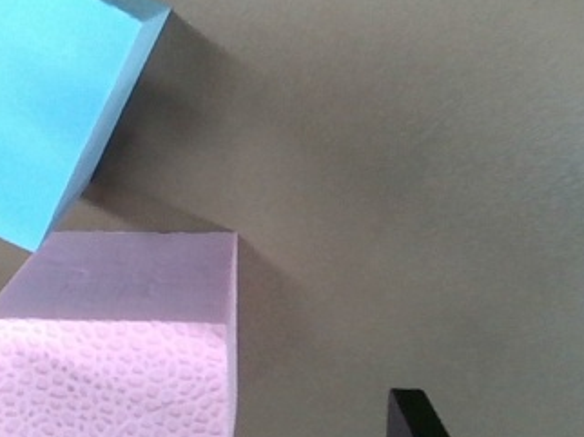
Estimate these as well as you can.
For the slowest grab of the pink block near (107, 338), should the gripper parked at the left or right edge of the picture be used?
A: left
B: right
B: right
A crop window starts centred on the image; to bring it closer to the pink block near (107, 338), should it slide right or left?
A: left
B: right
A: left
